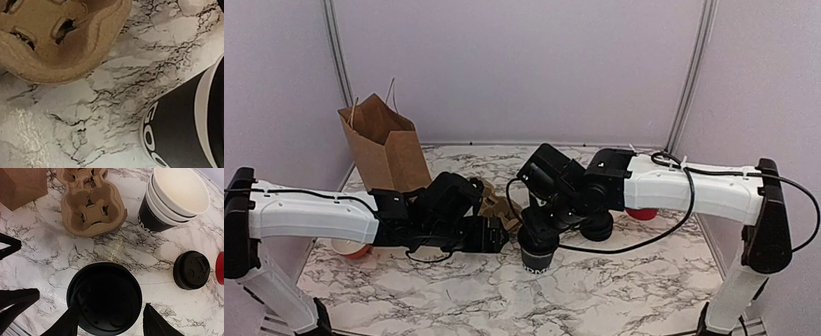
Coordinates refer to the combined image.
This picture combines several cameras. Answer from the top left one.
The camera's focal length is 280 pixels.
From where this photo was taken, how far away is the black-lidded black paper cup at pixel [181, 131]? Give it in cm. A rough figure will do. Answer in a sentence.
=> The black-lidded black paper cup at pixel [181, 131] lies at roughly 15cm from the camera.
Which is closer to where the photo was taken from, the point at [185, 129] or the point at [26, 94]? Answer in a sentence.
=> Between the point at [185, 129] and the point at [26, 94], the lens is nearest to the point at [185, 129].
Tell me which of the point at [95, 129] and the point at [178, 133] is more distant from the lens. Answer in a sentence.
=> Out of the point at [95, 129] and the point at [178, 133], the one further from the camera is the point at [95, 129].
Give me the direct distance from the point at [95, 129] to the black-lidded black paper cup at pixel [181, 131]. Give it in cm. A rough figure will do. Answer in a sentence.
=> The vector from the point at [95, 129] to the black-lidded black paper cup at pixel [181, 131] has a length of 8cm.
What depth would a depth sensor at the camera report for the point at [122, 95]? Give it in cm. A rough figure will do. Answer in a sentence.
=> Judging by eye, the point at [122, 95] is 23cm from the camera.
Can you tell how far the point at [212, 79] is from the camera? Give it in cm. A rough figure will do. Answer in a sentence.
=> The range from the camera to the point at [212, 79] is 13cm.
